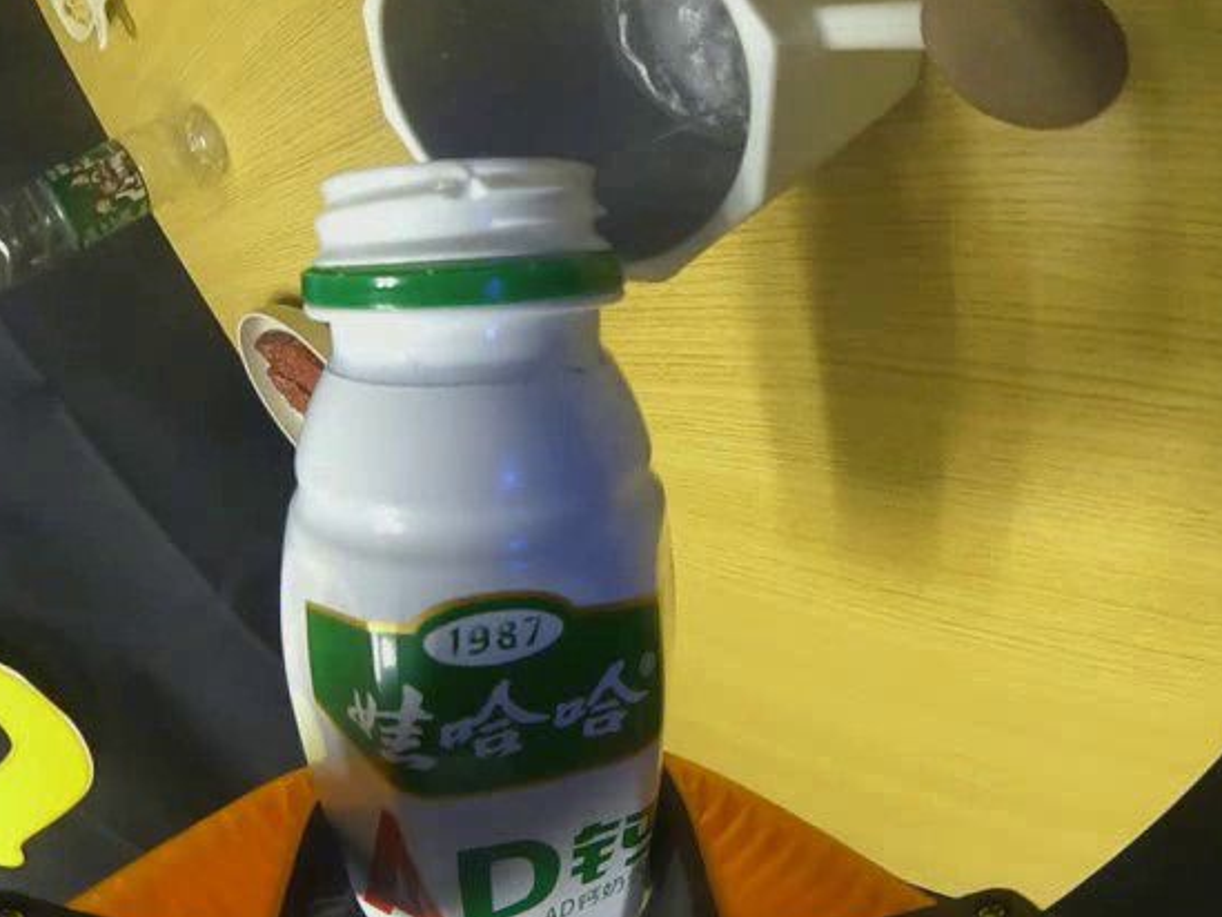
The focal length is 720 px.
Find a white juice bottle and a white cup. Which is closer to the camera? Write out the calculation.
White juice bottle: pixel (477, 657), depth: about 8.3 cm
White cup: pixel (517, 72), depth: about 14.2 cm
Depths: 8.3 < 14.2
Closer to the camera: white juice bottle
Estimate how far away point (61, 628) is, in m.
0.65
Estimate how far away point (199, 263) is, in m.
0.50
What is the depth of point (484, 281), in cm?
7.6
